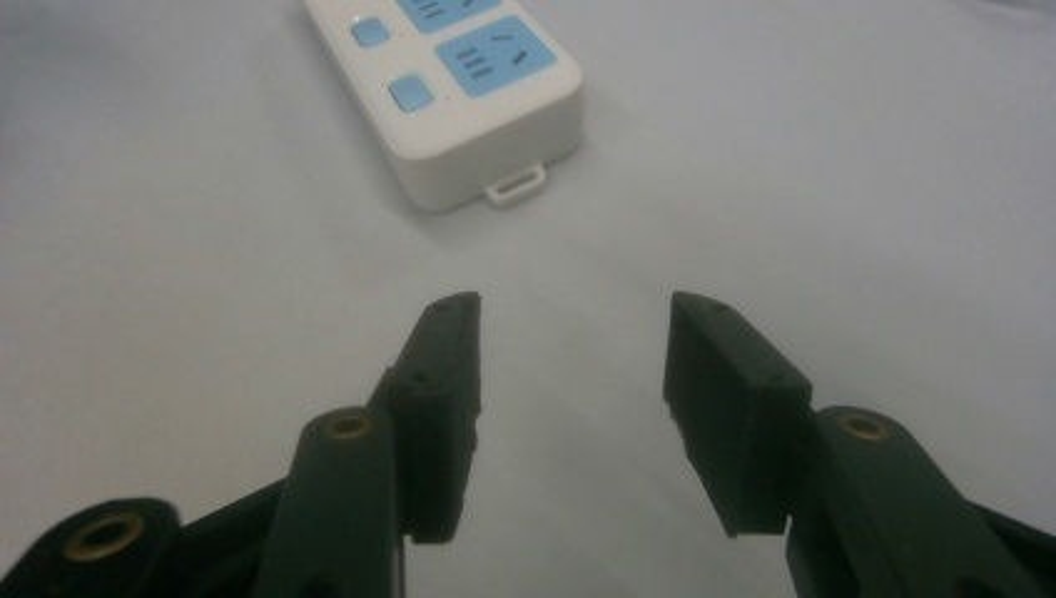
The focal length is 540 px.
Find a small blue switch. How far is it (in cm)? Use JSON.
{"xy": [409, 90], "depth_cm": 18.5}
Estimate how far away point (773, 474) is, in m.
0.07
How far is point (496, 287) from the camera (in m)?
0.18
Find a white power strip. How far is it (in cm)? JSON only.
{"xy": [464, 78], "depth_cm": 18.6}
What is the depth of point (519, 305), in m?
0.17
